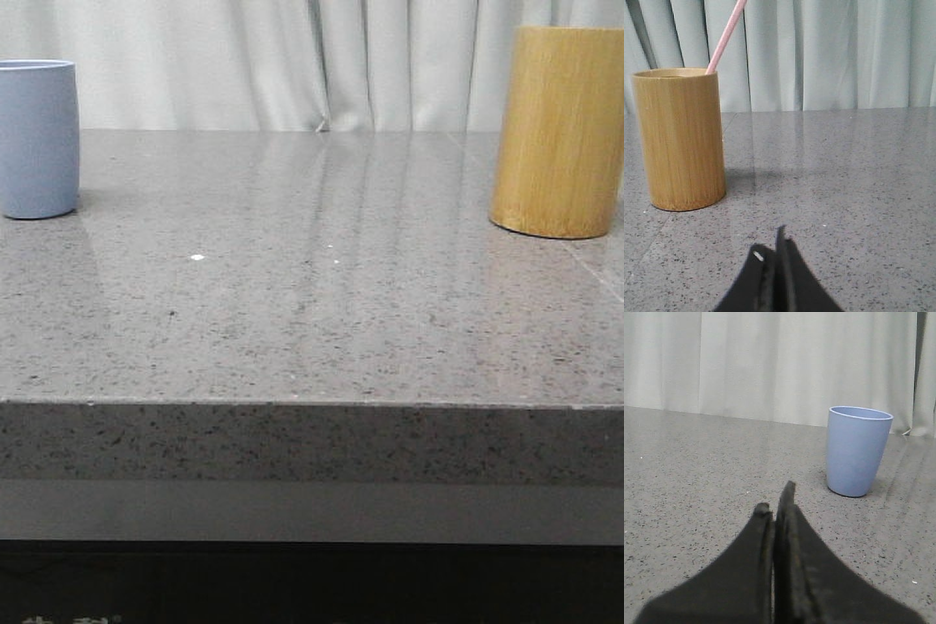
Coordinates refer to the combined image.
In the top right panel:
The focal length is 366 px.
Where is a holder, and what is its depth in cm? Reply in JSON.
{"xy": [680, 138], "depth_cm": 33.9}
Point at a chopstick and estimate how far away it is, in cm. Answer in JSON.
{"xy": [725, 34], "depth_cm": 33.9}
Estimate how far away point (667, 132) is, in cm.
33.6
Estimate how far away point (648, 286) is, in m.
0.263
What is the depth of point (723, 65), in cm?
74.1
